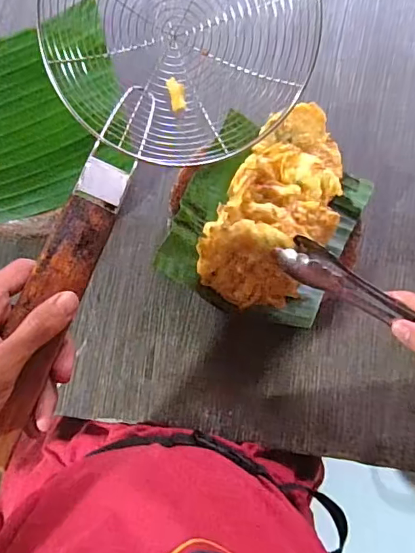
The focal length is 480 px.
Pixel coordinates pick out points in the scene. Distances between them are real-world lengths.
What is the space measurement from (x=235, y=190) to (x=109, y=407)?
0.236 metres

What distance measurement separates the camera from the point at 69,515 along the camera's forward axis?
34.8 centimetres

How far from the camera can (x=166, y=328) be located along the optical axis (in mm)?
471

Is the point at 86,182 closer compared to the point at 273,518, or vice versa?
the point at 86,182

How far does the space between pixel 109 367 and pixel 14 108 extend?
10.50 inches

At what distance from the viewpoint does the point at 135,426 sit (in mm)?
457

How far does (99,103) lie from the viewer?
0.355 meters

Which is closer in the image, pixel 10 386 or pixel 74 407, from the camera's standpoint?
pixel 10 386

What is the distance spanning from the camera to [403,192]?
1.716 ft

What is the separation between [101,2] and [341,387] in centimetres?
41.0

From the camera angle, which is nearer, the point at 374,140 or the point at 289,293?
the point at 289,293

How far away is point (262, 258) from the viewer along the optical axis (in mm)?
427

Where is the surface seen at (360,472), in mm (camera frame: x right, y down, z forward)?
(327, 419, 1108)

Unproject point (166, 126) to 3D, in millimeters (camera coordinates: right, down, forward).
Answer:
(-33, -120, 373)

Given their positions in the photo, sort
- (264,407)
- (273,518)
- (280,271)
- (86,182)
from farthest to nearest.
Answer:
(264,407) → (280,271) → (273,518) → (86,182)

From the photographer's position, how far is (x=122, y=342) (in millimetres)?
464

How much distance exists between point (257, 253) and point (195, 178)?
101 mm

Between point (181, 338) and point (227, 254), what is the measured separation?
0.327 ft

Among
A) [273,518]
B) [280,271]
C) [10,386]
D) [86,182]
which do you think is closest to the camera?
[10,386]

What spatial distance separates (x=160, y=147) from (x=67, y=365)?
0.176 metres

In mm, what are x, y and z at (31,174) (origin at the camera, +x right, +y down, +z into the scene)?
(-170, -99, 445)

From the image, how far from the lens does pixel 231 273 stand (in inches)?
17.24

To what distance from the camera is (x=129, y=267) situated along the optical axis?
1.540 feet
